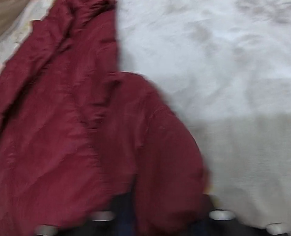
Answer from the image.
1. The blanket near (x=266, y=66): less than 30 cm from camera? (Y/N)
Y
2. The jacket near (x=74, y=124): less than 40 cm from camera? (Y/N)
Y
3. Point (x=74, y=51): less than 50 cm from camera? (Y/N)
Y
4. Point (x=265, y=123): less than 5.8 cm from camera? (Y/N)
N
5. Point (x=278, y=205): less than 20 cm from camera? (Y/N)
Y
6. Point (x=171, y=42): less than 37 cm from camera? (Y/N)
Y
